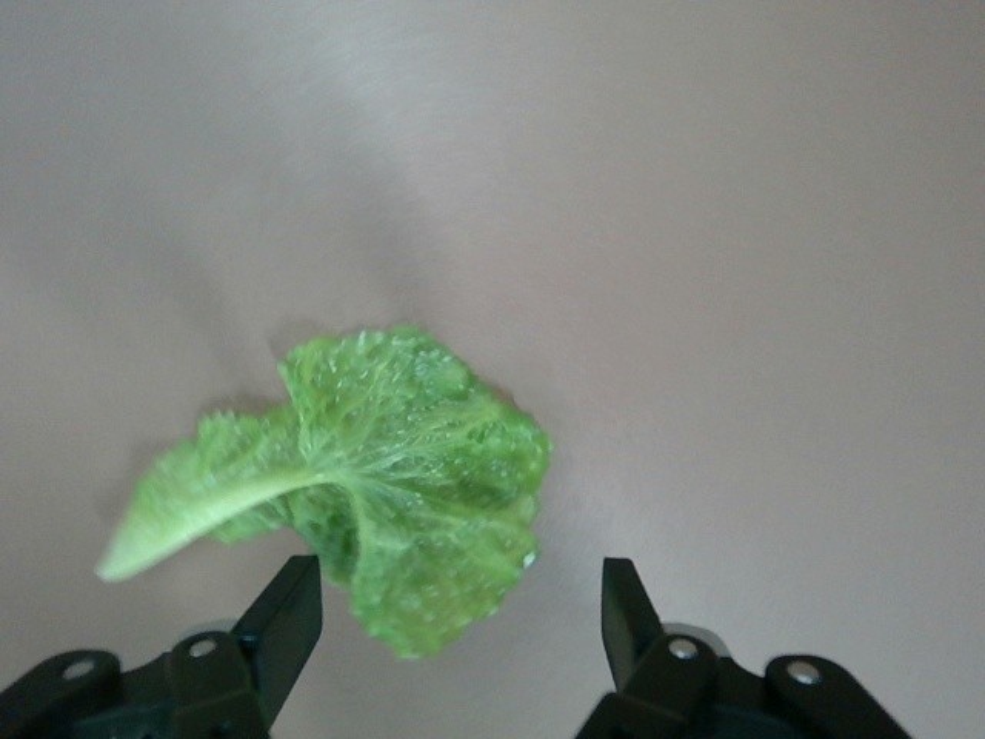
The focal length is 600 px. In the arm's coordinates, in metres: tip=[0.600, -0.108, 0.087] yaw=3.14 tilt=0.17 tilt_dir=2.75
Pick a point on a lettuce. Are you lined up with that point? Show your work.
Lettuce: pixel (397, 465)
Spot straight below the gripper: (441, 500)
Gap right in the image ≈ -0.016 m
Gap up in the image ≈ 0.015 m
Image right, in the arm's axes = (cos(yaw), sin(yaw)) = (cos(3.14), sin(3.14)) = (-1.000, 0.002)
Image up, in the arm's axes = (-sin(yaw), cos(yaw)) = (-0.002, -1.000)
Move = gap right × image right + gap up × image up = -0.016 × (-1.000, 0.002) + 0.015 × (-0.002, -1.000) = (0.016, -0.015) m
Target = tip + move = (0.600, -0.108) + (0.016, -0.015) = (0.616, -0.123) m
Distance to move = √(0.016² + (-0.015)²) = 0.022 m
Lined up (within 0.02 m)? 0.022 ≥ 0.02, so no
